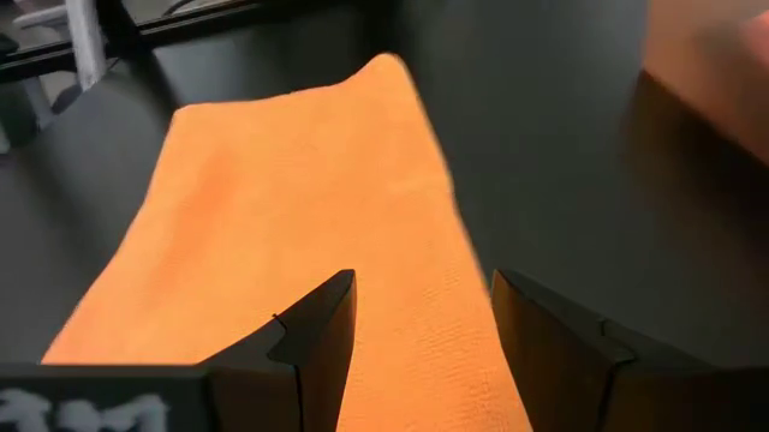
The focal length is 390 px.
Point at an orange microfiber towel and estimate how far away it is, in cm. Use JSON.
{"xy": [300, 192], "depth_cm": 24.0}
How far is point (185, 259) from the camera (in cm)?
21.7
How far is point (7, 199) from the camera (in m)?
0.30
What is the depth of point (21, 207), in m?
0.29
